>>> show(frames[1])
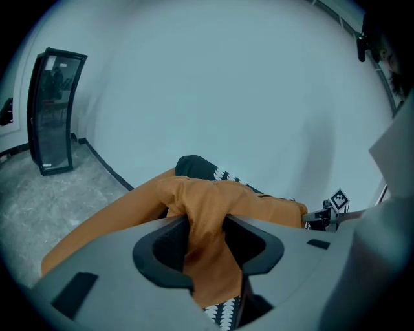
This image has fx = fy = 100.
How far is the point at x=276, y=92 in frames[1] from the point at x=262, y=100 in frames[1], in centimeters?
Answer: Roughly 9.2 centimeters.
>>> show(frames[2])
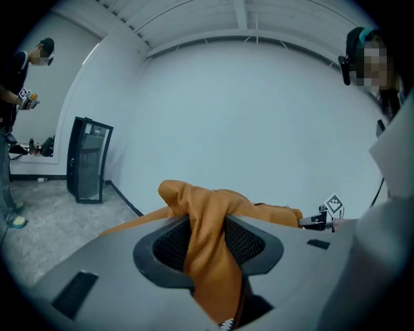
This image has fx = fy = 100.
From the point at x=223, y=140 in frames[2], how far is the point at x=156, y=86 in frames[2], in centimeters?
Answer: roughly 132.0 centimeters
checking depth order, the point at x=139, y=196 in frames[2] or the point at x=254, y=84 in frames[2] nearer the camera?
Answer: The closer one is the point at x=254, y=84 in frames[2].
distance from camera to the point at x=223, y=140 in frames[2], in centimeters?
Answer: 78.4 centimeters.
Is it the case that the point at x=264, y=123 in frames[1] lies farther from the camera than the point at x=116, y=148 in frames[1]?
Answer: No
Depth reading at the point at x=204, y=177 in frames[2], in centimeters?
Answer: The depth is 81.8 centimeters.
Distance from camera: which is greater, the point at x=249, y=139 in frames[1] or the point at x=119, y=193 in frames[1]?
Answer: The point at x=119, y=193 in frames[1] is farther.
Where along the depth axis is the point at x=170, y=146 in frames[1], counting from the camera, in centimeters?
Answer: Close to 56.4 centimeters.
